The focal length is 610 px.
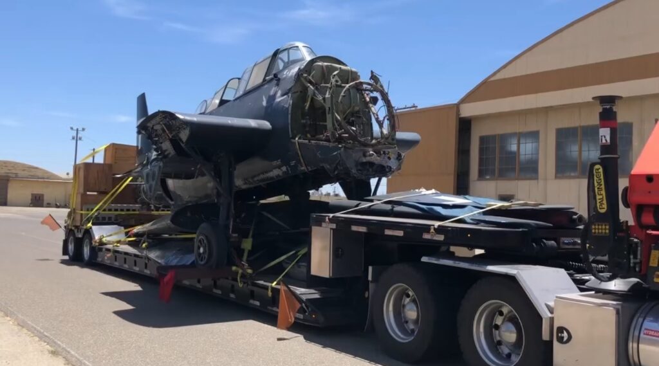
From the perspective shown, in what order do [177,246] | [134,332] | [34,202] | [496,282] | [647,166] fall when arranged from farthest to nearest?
[34,202]
[177,246]
[134,332]
[496,282]
[647,166]

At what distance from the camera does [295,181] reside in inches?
433

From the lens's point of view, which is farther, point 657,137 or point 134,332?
point 134,332

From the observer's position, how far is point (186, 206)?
12.1 m

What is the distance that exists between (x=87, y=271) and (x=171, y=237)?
2631mm

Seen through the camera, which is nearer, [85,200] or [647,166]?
[647,166]

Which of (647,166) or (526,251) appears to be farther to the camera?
(526,251)

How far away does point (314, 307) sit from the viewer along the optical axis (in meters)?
7.52

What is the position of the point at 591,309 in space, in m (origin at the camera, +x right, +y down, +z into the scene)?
(2.01, 0.97, 4.71)

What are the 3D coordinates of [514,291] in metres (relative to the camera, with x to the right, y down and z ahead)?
(1.61, 0.94, 5.34)

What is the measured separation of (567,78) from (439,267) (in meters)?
17.0

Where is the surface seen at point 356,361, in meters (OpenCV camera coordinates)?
(0.28, 1.90, 6.52)

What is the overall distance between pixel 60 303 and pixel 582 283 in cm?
779

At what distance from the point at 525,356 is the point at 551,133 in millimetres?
18393

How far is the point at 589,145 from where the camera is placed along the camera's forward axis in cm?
2078

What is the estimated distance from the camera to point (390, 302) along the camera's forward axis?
677 centimetres

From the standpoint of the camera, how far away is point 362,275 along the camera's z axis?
7738 millimetres

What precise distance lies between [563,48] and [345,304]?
1698cm

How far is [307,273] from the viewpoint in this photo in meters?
8.02

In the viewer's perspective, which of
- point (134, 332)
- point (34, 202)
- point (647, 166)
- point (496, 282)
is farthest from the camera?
point (34, 202)

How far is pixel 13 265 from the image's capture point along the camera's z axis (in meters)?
14.6

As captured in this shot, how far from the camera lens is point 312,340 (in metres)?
7.57

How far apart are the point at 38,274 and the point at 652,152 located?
12.4 m
